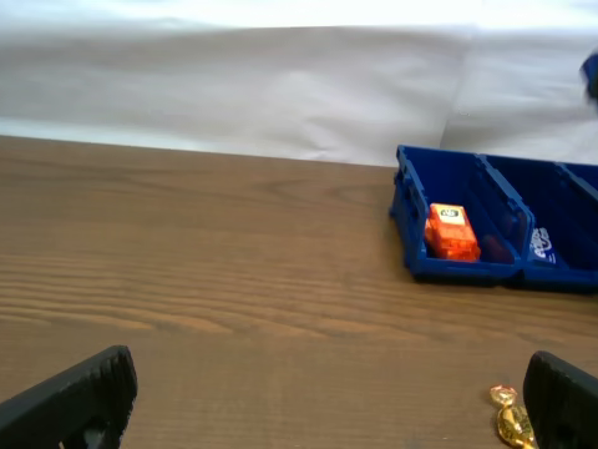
In this image, the depth of point x=50, y=243 is roughly 40.8cm.
The camera sees point x=236, y=400 at a depth of 27.4cm.
Point x=46, y=353 appears at a camera distance of 29.8cm.
Of point x=317, y=395 and point x=475, y=49, the one nearer the lens is point x=317, y=395.
